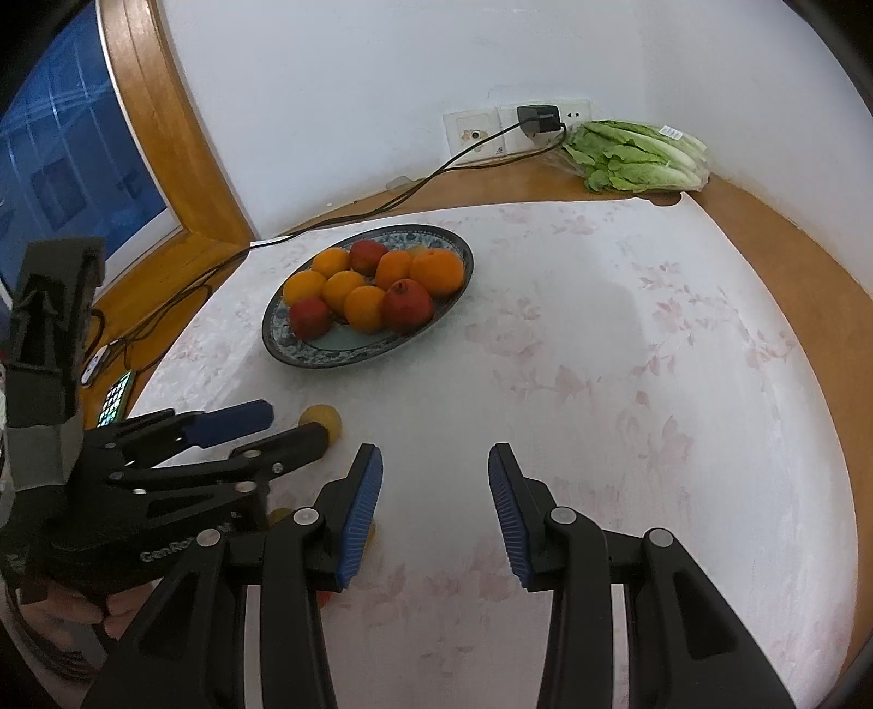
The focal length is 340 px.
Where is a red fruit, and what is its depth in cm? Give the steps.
Position in the image: (407, 306)
Edges: (383, 321), (427, 292)
Size in pixels = √((427 - 383)² + (321 - 292)²) = 53 px
True size ≈ 3.2 cm
Distance from the camera = focal length · true size / size in pixels = 340 · 3.2 / 53 = 20.5 cm
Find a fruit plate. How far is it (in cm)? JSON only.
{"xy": [341, 348], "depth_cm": 22.4}
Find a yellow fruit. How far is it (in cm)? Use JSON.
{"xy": [307, 284], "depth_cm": 24.5}
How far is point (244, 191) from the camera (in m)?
0.39
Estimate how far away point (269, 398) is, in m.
0.22
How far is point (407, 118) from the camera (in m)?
0.39
